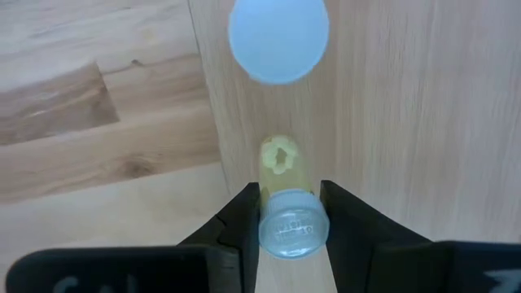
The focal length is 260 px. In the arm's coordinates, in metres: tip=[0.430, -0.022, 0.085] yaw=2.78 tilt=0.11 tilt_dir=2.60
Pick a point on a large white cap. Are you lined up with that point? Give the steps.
Large white cap: pixel (294, 227)
Spot straight below the gripper: (287, 195)
Error right in the picture ≈ -0.004 m
Error up in the picture ≈ 0.004 m
Picture right, in the arm's axes = (cos(yaw), sin(yaw)) = (cos(2.78), sin(2.78)) = (-0.935, 0.354)
Picture up, in the arm's axes = (-sin(yaw), cos(yaw)) = (-0.354, -0.935)
Move = error right × picture right + error up × picture up = -0.004 × (-0.935, 0.354) + 0.004 × (-0.354, -0.935) = (0.002, -0.005) m
Goal = tip + move = (0.430, -0.022) + (0.002, -0.005) = (0.432, -0.027) m
Length of the move = √(0.002² + (-0.005)²) = 0.005 m
Lined up (within 0.02 m)? 0.005 < 0.02, so yes
